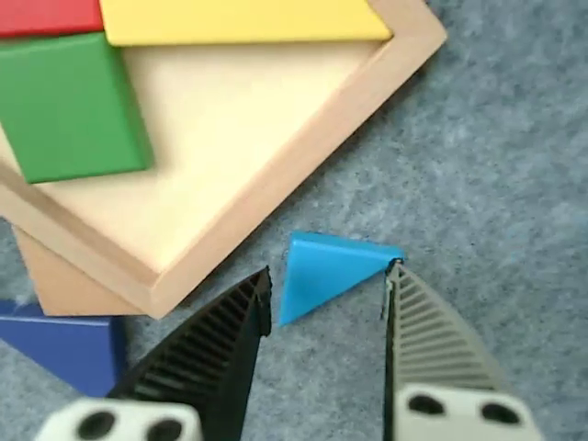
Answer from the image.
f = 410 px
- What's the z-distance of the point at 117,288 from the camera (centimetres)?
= 13.2
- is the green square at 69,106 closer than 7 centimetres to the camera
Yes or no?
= no
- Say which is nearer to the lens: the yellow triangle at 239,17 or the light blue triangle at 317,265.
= yellow triangle
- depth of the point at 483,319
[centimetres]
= 14.6
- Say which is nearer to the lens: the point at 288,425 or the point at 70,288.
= point at 70,288
